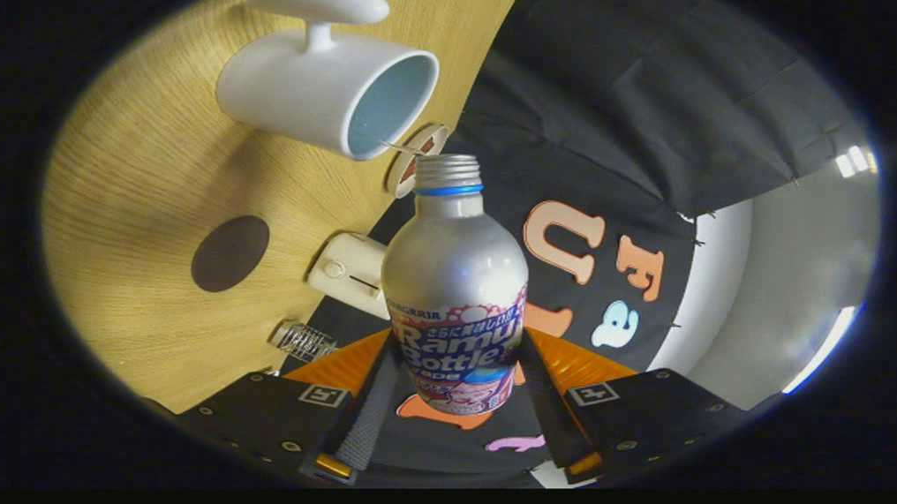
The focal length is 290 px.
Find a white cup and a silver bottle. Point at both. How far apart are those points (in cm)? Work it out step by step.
White cup: pixel (320, 87), depth: about 8.9 cm
Silver bottle: pixel (454, 264), depth: about 10.2 cm
Offset in the image plane: about 9.1 cm
Depth offset = 10.2 - 8.9 = 1.3 cm
Distance = sqrt(offset in the image plane^2 + depth offset^2) = sqrt(9.1^2 + 1.3^2) = 9.2 cm
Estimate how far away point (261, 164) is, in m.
0.18
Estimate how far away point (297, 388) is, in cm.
7.2
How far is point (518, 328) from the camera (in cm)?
12.2
